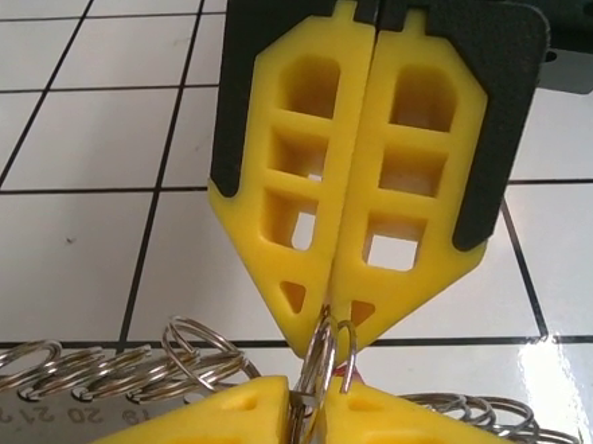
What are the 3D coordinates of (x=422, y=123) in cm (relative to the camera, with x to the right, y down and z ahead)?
(2.5, -1.9, 10.3)

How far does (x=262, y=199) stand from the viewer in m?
0.099

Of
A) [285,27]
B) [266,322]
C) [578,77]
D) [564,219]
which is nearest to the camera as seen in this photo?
[285,27]

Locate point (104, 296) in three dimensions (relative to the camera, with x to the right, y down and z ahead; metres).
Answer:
(-0.098, 0.038, 0.272)

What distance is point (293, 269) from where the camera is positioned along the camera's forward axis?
9.9 centimetres

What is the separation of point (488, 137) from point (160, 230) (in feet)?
0.779

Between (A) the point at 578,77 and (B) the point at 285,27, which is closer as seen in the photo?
(B) the point at 285,27

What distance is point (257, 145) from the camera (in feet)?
0.318

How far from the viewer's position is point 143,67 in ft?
1.301

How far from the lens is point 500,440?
0.070 meters

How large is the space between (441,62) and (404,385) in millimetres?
182

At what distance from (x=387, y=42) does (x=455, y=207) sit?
3.0 centimetres

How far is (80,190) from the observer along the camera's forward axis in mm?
320

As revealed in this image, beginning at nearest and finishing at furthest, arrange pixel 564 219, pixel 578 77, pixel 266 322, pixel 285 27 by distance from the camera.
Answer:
pixel 285 27 → pixel 578 77 → pixel 266 322 → pixel 564 219

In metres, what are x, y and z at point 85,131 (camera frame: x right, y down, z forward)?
(-0.141, -0.061, 0.354)

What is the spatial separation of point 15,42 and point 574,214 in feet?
1.409

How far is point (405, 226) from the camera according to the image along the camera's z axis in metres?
0.099

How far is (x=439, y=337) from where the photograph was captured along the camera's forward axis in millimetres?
252

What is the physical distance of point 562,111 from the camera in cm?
35.0

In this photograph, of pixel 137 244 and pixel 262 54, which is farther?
pixel 137 244

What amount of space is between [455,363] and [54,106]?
310mm

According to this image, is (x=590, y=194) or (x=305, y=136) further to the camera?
(x=590, y=194)

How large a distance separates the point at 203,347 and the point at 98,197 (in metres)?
0.121
